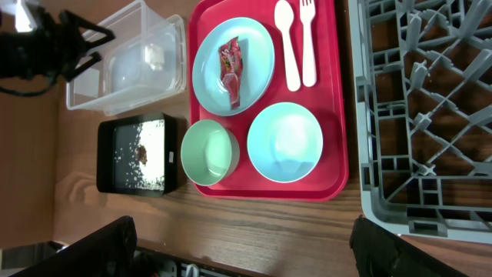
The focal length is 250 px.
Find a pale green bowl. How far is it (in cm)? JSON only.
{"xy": [211, 145], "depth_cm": 49.7}
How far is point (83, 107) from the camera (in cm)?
61.0
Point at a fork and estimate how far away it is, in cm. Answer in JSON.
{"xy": [308, 66], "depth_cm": 39.5}
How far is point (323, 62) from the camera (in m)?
0.392
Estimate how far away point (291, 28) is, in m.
0.422
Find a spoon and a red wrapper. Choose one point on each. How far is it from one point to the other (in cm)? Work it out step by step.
Spoon: at (284, 12), depth ≈ 42.1 cm
Red wrapper: at (229, 50), depth ≈ 47.6 cm
Difference in the image plane ≈ 10.7 cm
Depth difference = 47.6 - 42.1 = 5.5 cm
Straight-line distance = √(difference in the image plane² + depth difference²) = √(10.7² + 5.5²) = 12.0 cm
